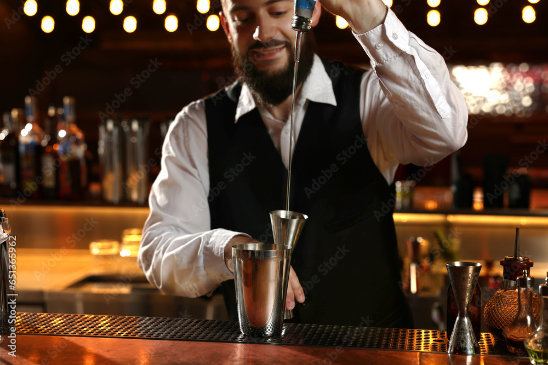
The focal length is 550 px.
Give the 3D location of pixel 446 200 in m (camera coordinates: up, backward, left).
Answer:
(-0.09, -2.65, -0.84)

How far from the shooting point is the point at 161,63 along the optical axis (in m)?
4.11

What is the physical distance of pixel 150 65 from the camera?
4098 millimetres

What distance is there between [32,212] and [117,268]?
0.69m

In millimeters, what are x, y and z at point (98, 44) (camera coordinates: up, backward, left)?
(1009, -3980, 1274)

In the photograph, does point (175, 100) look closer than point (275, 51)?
No

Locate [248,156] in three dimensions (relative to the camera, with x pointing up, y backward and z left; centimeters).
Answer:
(7, -147, 7)

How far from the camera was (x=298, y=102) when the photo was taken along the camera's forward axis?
4.83 ft

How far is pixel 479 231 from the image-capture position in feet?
9.12

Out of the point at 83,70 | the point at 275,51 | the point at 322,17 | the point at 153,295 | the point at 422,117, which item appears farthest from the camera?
the point at 83,70

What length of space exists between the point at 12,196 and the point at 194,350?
2195 mm

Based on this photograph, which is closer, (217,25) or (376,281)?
(376,281)

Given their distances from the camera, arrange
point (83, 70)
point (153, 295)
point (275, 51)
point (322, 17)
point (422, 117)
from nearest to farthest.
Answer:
point (422, 117) < point (275, 51) < point (153, 295) < point (322, 17) < point (83, 70)

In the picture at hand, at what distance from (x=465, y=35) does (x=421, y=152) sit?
2.78 m

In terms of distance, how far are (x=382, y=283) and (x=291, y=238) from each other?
0.56 meters

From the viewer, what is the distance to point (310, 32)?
4.71 ft

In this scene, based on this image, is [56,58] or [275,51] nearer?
[275,51]

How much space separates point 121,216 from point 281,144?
1706mm

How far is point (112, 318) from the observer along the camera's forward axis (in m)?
1.12

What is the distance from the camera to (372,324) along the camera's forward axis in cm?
145

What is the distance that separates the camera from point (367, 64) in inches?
156

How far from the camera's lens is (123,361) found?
0.85 meters

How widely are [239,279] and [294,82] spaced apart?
0.40 metres
